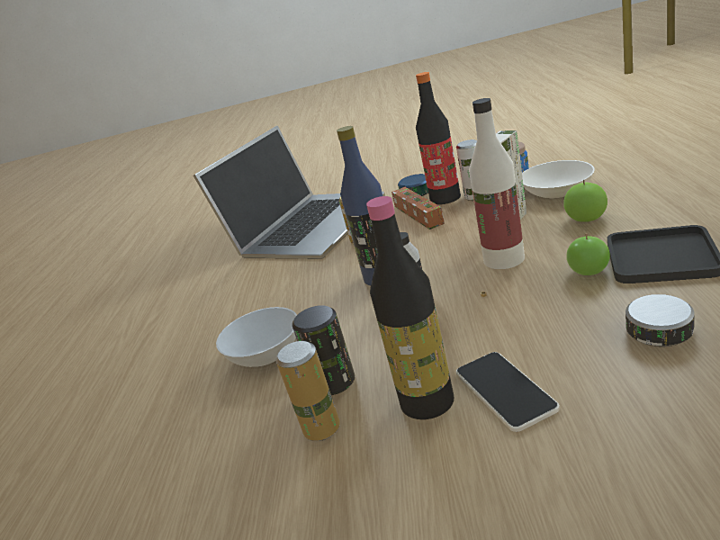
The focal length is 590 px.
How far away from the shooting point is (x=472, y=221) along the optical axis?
50.56 inches

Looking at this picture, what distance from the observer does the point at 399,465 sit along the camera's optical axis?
72.2cm

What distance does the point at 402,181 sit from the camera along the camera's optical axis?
59.64 inches

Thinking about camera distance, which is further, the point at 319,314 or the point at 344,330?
the point at 344,330

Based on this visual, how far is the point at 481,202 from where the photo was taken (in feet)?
3.376

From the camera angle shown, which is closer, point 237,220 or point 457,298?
point 457,298

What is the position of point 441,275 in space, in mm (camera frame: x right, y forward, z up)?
(154, 1109, -11)

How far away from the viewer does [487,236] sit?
105.7 cm

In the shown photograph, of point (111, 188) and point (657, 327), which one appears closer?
point (657, 327)

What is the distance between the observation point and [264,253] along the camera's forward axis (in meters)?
1.377

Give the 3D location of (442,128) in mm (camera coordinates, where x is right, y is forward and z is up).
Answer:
(186, 1329, 320)

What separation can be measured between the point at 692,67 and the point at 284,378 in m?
1.845

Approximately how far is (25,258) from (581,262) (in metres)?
1.641

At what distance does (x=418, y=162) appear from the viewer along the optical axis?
1.732m

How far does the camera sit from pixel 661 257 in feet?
3.214

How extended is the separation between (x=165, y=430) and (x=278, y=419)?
185 mm

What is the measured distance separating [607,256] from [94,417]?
0.882m
